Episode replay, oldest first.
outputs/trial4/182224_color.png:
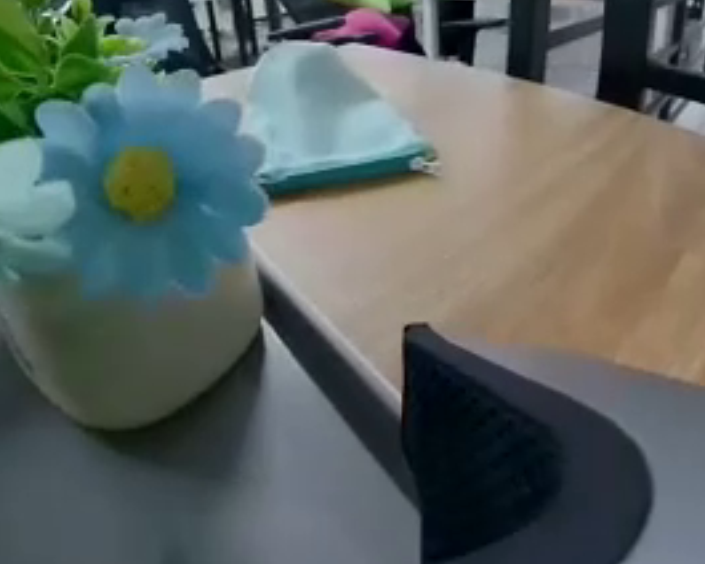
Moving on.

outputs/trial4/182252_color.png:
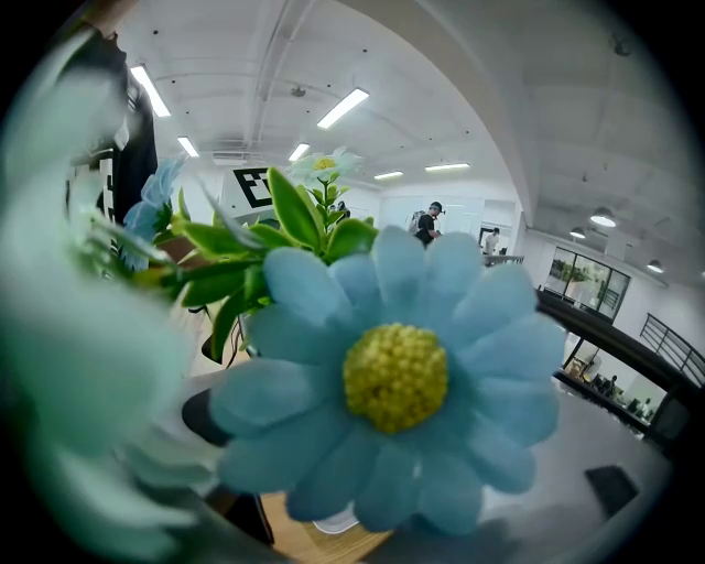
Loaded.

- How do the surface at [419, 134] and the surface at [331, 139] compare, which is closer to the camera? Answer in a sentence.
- Weighing the surface at [419, 134] against the surface at [331, 139] for camera distance, the nearer is the surface at [419, 134].
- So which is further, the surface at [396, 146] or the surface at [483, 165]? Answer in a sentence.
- Comparing the surface at [483, 165] and the surface at [396, 146], the more distant object is the surface at [396, 146].
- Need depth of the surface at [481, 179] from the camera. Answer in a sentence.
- In camera coordinates, the surface at [481, 179] has a depth of 357.5 cm.
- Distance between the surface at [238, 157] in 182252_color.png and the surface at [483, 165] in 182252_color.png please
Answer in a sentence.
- Measured in 3D, the distance from the surface at [238, 157] in 182252_color.png to the surface at [483, 165] in 182252_color.png is 701.0 cm.
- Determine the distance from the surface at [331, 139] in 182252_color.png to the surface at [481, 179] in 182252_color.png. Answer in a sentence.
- The direct distance between the surface at [331, 139] in 182252_color.png and the surface at [481, 179] in 182252_color.png works out to 457.7 cm.
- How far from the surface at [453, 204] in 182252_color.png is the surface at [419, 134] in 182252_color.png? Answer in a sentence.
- The 3D distance between the surface at [419, 134] in 182252_color.png and the surface at [453, 204] in 182252_color.png comes to 228.6 cm.
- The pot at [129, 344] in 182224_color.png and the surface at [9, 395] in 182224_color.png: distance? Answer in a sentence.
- The distance of the pot at [129, 344] in 182224_color.png from the surface at [9, 395] in 182224_color.png is about 9.1 cm.
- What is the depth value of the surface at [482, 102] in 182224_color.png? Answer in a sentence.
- The surface at [482, 102] in 182224_color.png appears at a camera distance of 43.3 cm.
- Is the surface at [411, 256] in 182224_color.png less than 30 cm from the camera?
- Yes
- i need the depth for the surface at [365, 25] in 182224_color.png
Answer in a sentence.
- The distance from the camera to the surface at [365, 25] in 182224_color.png is 122.2 cm.
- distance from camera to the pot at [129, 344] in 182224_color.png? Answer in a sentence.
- The pot at [129, 344] in 182224_color.png has a depth from the camera of 13.3 cm.
